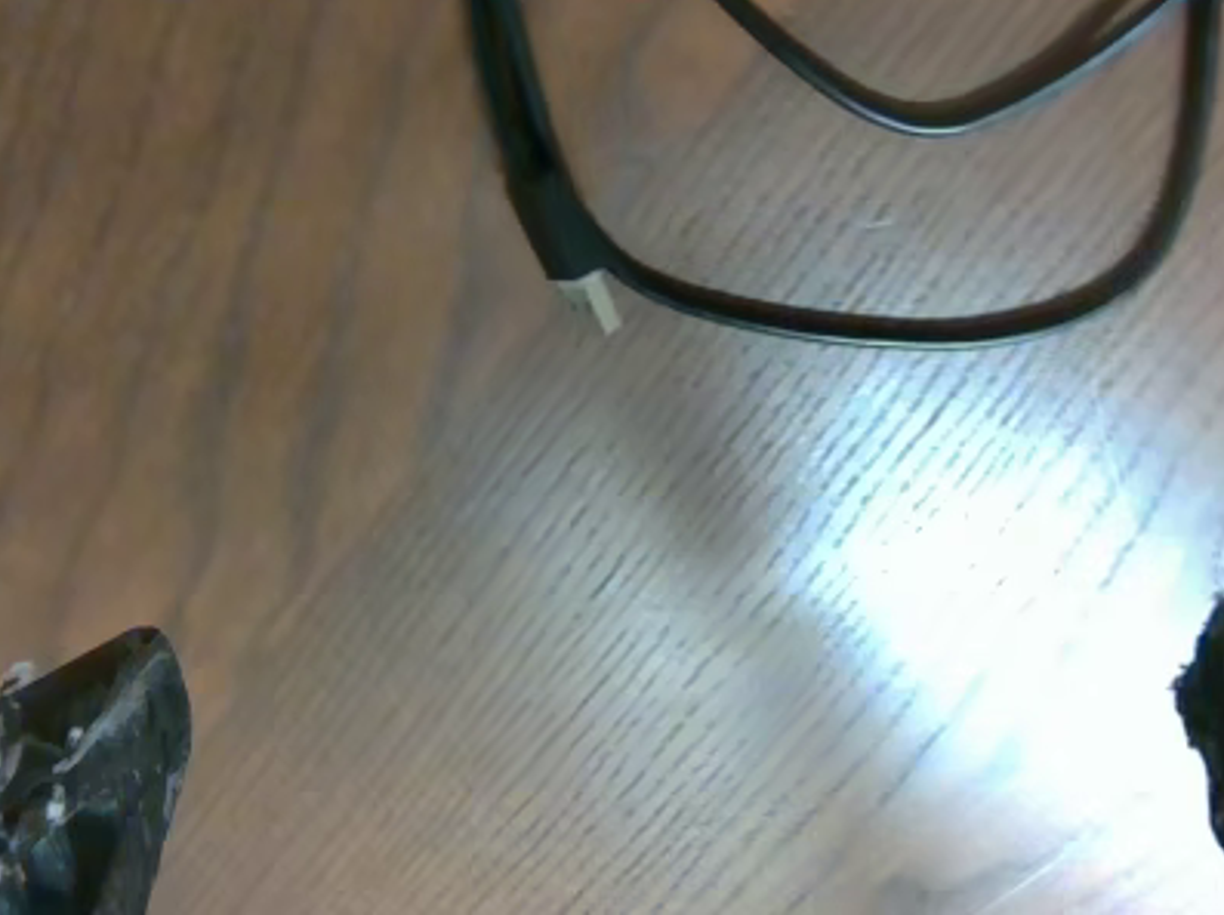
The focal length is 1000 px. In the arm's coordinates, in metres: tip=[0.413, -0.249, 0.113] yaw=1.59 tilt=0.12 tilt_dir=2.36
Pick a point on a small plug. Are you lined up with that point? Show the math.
Small plug: pixel (568, 232)
Going straight down, the gripper lands at: (613, 327)
Error right in the image ≈ -0.009 m
Error up in the image ≈ 0.021 m
Image right, in the arm's axes = (cos(yaw), sin(yaw)) = (cos(1.59), sin(1.59)) = (-0.019, 1.000)
Image up, in the arm's axes = (-sin(yaw), cos(yaw)) = (-1.000, -0.019)
Move = error right × image right + error up × image up = -0.009 × (-0.019, 1.000) + 0.021 × (-1.000, -0.019) = (-0.021, -0.009) m
Goal = tip + move = (0.413, -0.249) + (-0.021, -0.009) = (0.392, -0.258) m
Length of the move = √((-0.021)² + (-0.009)²) = 0.023 m
Lined up (within 0.02 m)? 0.023 ≥ 0.02, so no
